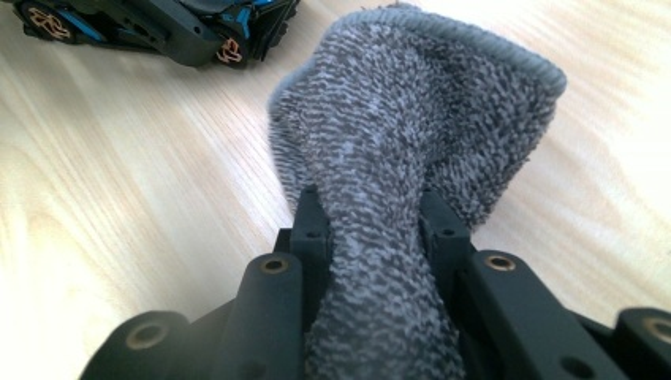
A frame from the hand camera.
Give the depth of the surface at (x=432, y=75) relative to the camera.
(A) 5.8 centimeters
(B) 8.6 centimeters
B
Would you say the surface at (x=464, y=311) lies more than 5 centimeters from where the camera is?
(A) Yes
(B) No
A
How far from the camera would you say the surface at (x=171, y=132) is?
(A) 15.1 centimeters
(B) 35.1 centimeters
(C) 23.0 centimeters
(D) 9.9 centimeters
A
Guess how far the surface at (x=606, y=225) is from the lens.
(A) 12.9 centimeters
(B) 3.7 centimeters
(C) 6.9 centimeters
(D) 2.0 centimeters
A
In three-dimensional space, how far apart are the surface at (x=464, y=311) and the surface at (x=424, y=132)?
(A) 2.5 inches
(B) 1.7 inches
B
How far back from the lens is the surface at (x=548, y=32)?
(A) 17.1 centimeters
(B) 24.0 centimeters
A
